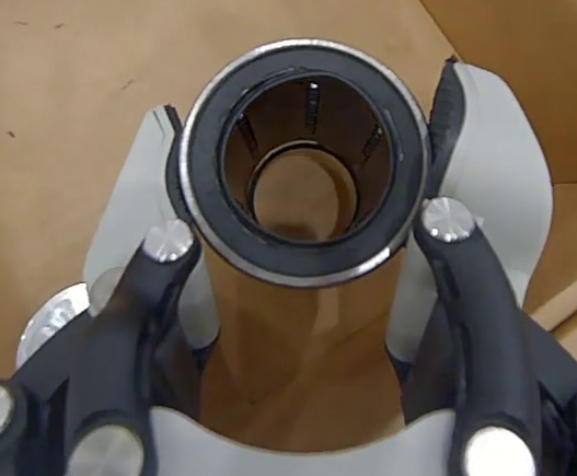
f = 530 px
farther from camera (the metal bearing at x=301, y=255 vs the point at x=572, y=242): The point at x=572, y=242
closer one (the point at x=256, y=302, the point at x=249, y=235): The point at x=249, y=235
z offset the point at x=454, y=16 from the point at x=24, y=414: 3.4 inches
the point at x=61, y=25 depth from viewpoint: 7.1 inches
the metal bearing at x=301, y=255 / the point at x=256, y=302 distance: 3.1 inches
